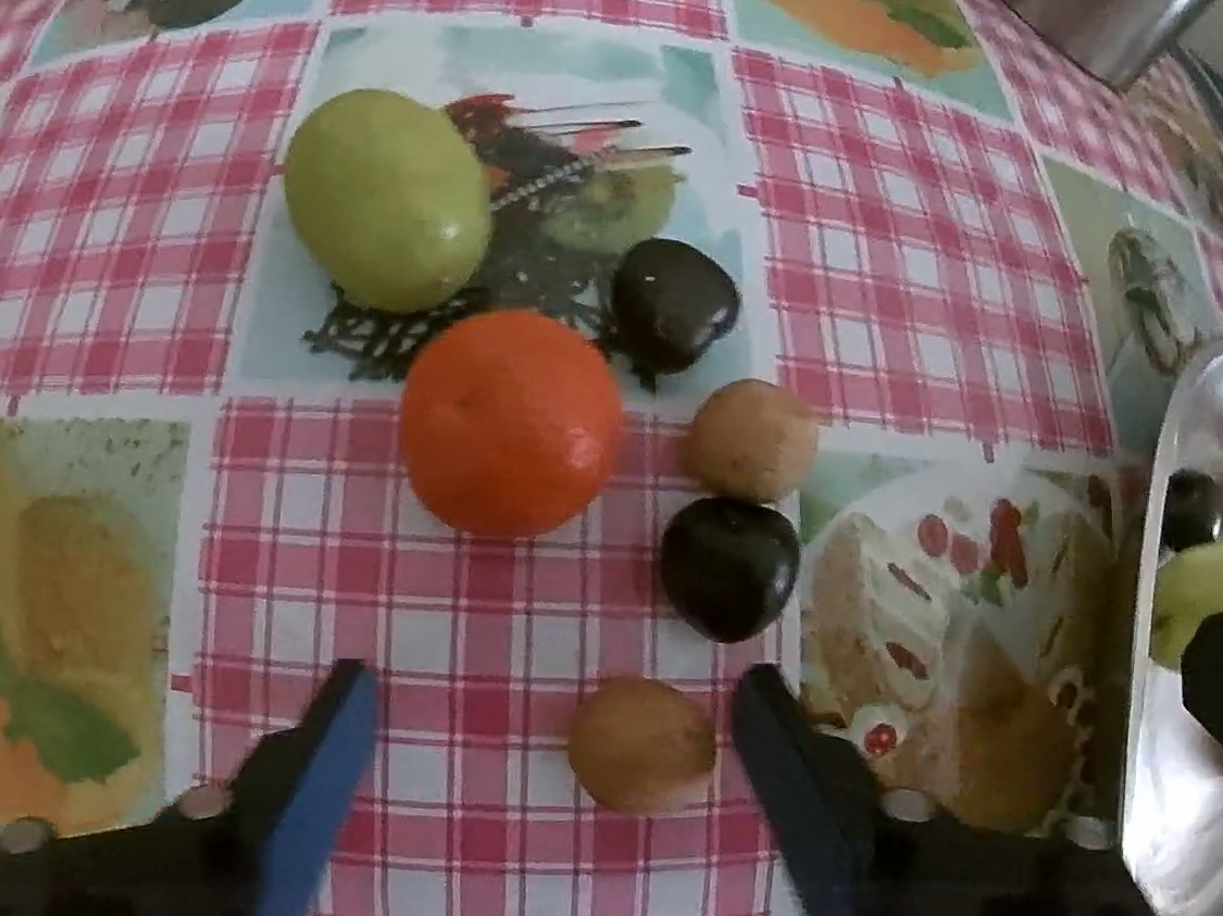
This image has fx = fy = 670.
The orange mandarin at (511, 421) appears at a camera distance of 10.2 centimetres.
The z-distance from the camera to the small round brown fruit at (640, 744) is 10.3 centimetres.
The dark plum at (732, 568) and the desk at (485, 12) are 16.8 centimetres apart.
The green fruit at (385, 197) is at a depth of 10.7 centimetres.
